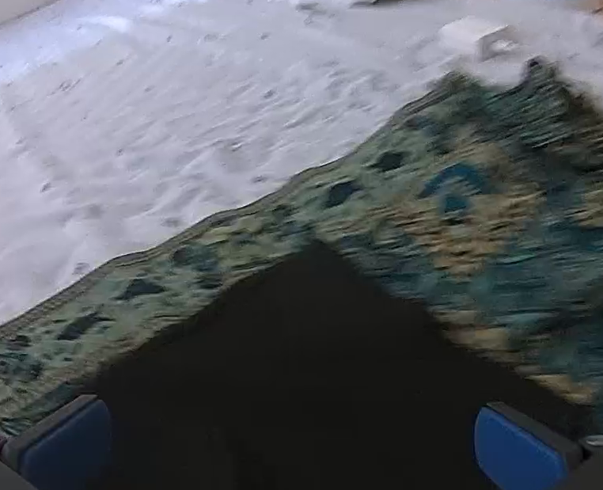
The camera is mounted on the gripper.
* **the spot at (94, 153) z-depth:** 54.7 centimeters
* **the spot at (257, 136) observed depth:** 50.7 centimeters
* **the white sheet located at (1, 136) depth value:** 65.1 centimeters
